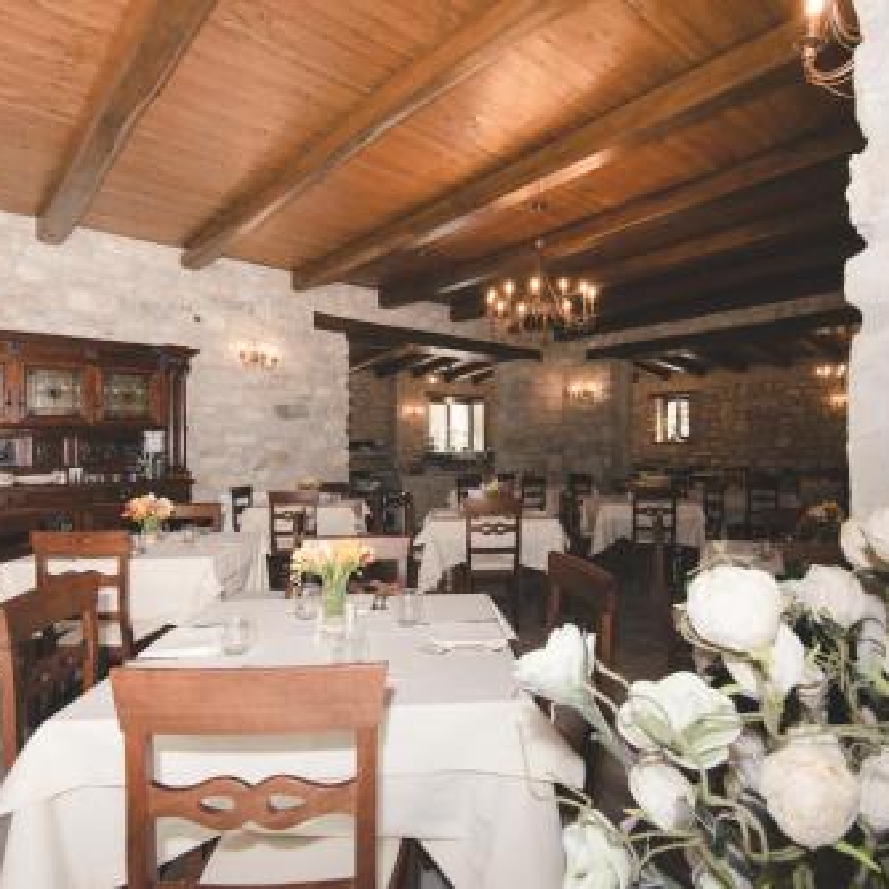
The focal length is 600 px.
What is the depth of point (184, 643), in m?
1.81
